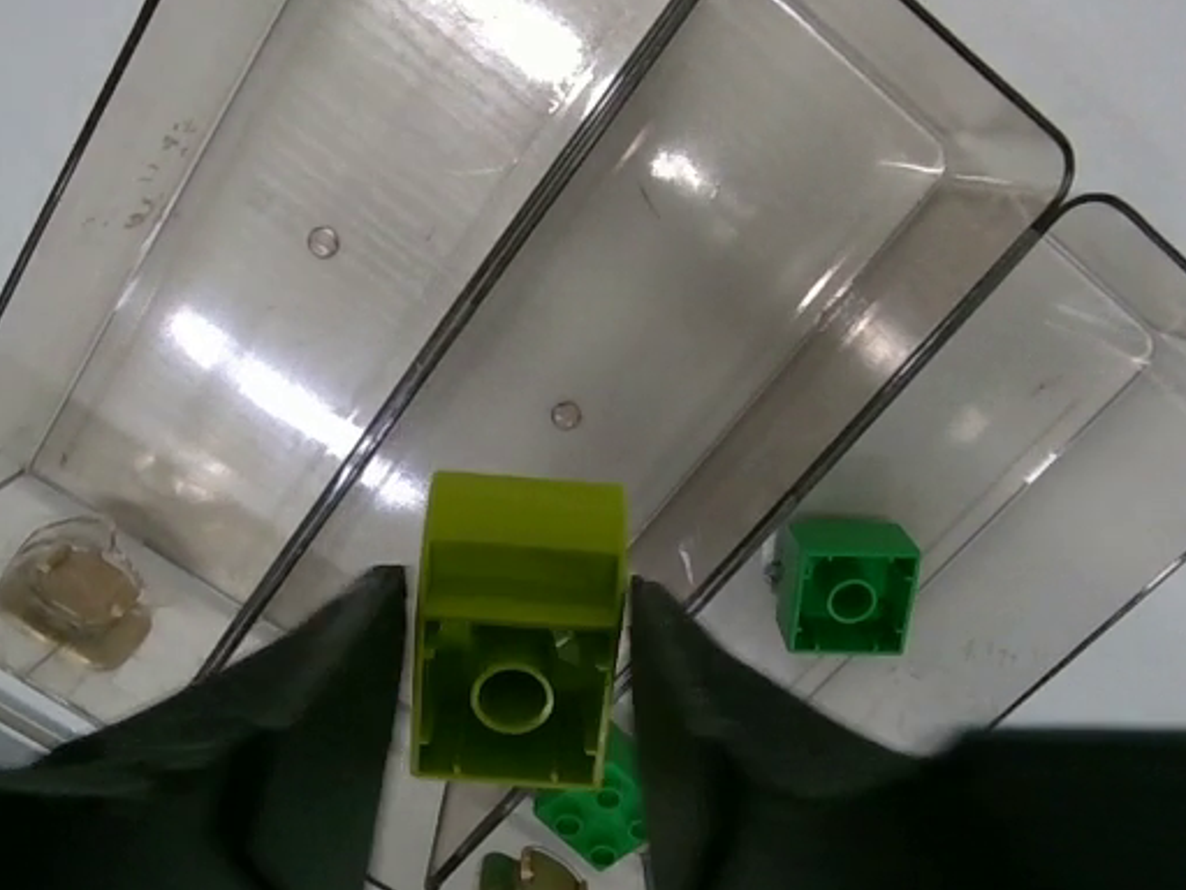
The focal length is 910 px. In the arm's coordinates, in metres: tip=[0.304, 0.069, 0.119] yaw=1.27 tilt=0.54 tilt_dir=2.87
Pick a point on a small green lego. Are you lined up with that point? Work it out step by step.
Small green lego: pixel (851, 573)
Going straight down, the gripper lands at: (511, 592)
Gap right in the image ≈ 0.084 m
Gap up in the image ≈ -0.036 m, ignoring height (the point only appears above the landing spot because of the viewpoint)
Image right, in the arm's axes = (cos(yaw), sin(yaw)) = (cos(1.27), sin(1.27)) = (0.296, 0.955)
Image up, in the arm's axes = (-sin(yaw), cos(yaw)) = (-0.955, 0.296)
Move = gap right × image right + gap up × image up = 0.084 × (0.296, 0.955) + (-0.036) × (-0.955, 0.296) = (0.059, 0.070) m
New position = tip + move = (0.304, 0.069) + (0.059, 0.070) = (0.363, 0.139) m
Length of the move = √(0.059² + 0.070²) = 0.092 m
Lined up (within 0.02 m)? 0.092 ≥ 0.02, so no
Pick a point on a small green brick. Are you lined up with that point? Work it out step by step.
Small green brick: pixel (603, 823)
Going straight down, the gripper lands at: (511, 592)
Gap right in the image ≈ 0.021 m
Gap up in the image ≈ -0.121 m
Image right, in the arm's axes = (cos(yaw), sin(yaw)) = (cos(1.27), sin(1.27)) = (0.296, 0.955)
Image up, in the arm's axes = (-sin(yaw), cos(yaw)) = (-0.955, 0.296)
Move = gap right × image right + gap up × image up = 0.021 × (0.296, 0.955) + (-0.121) × (-0.955, 0.296) = (0.122, -0.016) m
New position = tip + move = (0.304, 0.069) + (0.122, -0.016) = (0.426, 0.053) m
Length of the move = √(0.122² + (-0.016)²) = 0.123 m
Lined up (within 0.02 m)? 0.123 ≥ 0.02, so no
